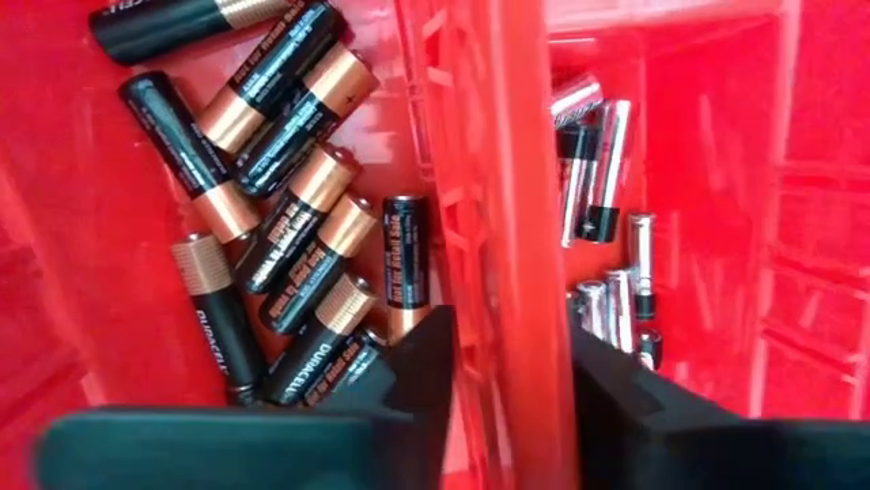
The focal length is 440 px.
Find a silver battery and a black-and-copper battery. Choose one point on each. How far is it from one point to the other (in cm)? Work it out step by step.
Silver battery: pixel (578, 95), depth ≈ 13.9 cm
Black-and-copper battery: pixel (150, 94), depth ≈ 12.7 cm
Difference in the image plane ≈ 12.8 cm
Depth difference = 13.9 − 12.7 = 1.2 cm
Straight-line distance = √(difference in the image plane² + depth difference²) = √(12.8² + 1.2²) = 12.9 cm
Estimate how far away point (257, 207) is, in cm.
14.5
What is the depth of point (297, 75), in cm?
13.0
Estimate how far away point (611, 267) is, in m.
0.16
